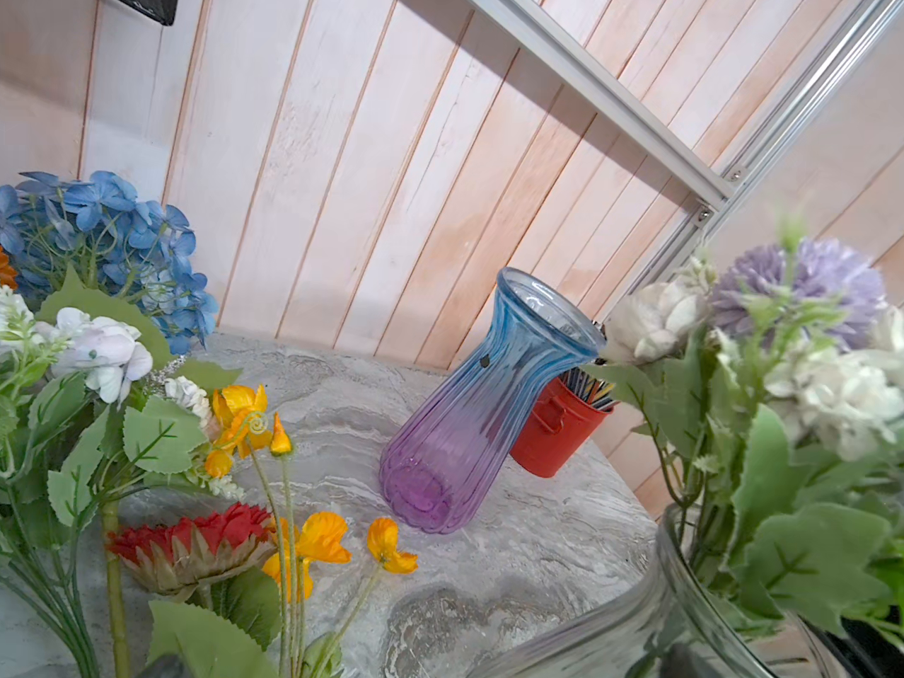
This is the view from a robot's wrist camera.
Query: Where does the tinted vase located at 462,419 sit laterally compared with the fingertips, in centimeters? Reply in plain English.
Result: Roughly 3.8 cm to the right for the tinted vase located at 462,419.
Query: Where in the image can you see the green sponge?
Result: I can't answer that: there isn't a green sponge in the photo.
